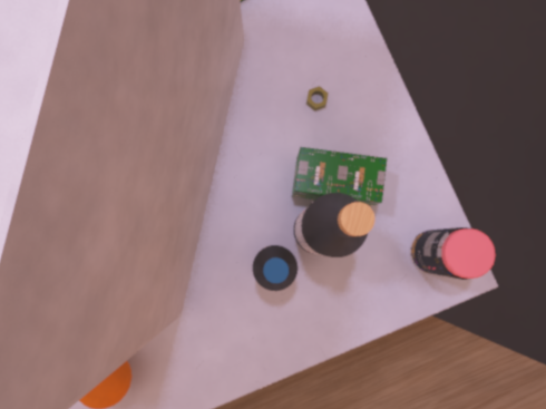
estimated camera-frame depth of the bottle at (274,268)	0.493 m
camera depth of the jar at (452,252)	0.541 m
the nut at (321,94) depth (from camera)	0.684 m
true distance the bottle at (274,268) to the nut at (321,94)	0.327 m
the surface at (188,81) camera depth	0.408 m
